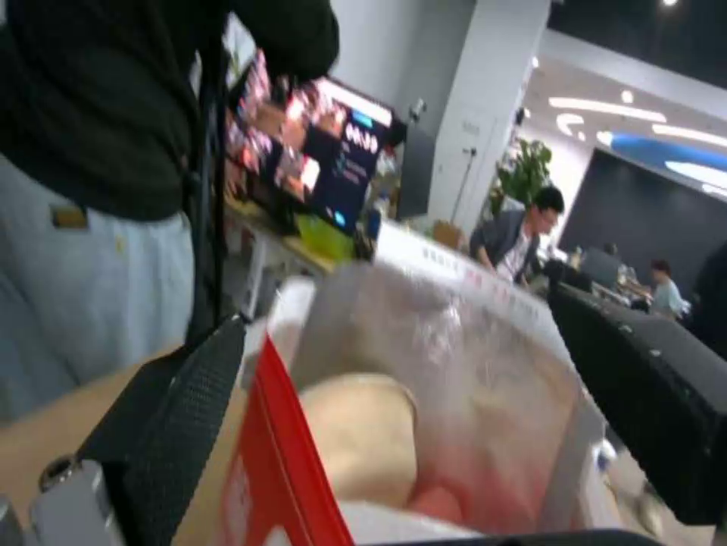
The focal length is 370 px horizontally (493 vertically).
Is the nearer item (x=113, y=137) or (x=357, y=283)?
(x=357, y=283)

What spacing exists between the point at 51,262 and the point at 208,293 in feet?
1.374

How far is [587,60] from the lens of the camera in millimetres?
4620

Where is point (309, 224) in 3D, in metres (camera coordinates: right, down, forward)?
(-0.186, -0.141, 1.256)

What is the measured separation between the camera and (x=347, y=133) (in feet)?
3.944

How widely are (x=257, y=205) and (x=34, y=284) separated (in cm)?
75.1

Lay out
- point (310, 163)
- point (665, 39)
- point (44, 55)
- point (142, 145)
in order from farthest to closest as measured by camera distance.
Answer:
point (665, 39) > point (310, 163) > point (142, 145) > point (44, 55)

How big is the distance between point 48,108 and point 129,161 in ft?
0.359

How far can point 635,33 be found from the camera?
4.436 metres

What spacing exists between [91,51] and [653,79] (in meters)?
5.722

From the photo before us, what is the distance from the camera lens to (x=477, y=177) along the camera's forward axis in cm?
450.0

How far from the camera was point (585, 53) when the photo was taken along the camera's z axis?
15.161 ft

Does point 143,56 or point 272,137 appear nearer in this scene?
point 143,56

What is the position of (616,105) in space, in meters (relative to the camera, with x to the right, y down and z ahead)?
(3.309, -1.735, 4.832)

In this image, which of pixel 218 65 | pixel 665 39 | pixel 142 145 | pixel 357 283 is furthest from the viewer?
pixel 665 39

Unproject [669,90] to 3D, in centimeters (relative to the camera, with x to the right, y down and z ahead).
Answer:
(363.8, -170.3, 437.9)

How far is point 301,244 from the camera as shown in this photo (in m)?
1.249

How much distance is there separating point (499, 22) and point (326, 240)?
4.061 meters

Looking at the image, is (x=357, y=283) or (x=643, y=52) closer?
(x=357, y=283)

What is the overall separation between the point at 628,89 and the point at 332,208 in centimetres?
503.4

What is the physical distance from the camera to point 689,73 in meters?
4.314

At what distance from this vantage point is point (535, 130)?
5252 mm

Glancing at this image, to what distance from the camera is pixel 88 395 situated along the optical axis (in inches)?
19.38
